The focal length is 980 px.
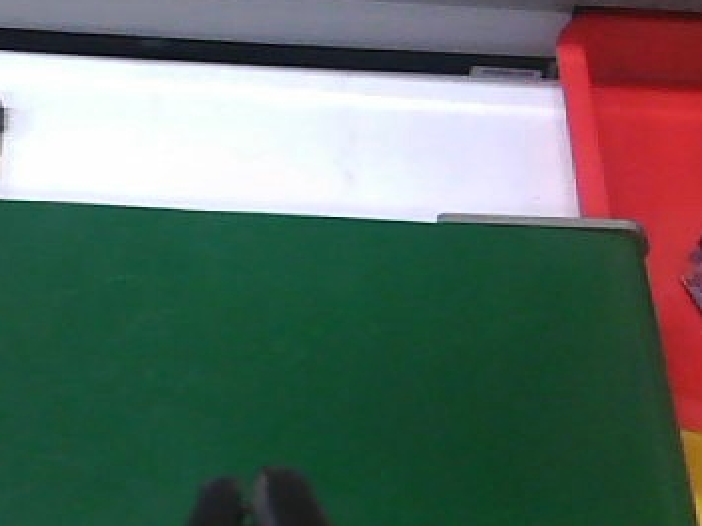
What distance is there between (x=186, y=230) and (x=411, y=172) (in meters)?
0.16

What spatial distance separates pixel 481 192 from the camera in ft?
1.62

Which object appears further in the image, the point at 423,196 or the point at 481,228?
the point at 423,196

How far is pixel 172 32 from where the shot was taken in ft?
1.79

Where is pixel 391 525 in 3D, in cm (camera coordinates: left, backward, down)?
(-1.2, -30.5, 8.1)

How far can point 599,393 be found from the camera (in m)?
0.34

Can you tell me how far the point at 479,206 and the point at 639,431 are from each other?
17.7 centimetres

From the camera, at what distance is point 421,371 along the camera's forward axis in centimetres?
34.2

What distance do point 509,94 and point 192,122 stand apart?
0.17 meters

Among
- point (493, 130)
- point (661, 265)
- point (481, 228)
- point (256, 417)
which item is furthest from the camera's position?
point (493, 130)

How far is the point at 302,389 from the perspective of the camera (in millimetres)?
334

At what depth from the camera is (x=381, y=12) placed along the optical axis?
0.53m

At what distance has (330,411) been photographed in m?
0.33

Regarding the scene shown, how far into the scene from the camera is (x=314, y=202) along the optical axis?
0.48 m

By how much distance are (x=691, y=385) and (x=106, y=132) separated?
30.4cm

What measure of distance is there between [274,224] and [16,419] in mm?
122

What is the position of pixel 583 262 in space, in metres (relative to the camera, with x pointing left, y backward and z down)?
(-0.085, -0.376, 0.000)

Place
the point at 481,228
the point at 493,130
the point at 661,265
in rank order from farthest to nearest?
the point at 493,130
the point at 661,265
the point at 481,228

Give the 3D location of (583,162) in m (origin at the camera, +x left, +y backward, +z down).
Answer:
(-0.105, -0.464, -0.046)

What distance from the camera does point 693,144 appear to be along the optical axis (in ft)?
1.71

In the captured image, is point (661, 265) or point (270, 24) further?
point (270, 24)

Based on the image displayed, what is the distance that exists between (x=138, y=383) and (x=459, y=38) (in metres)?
0.30

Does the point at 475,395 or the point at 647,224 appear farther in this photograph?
the point at 647,224
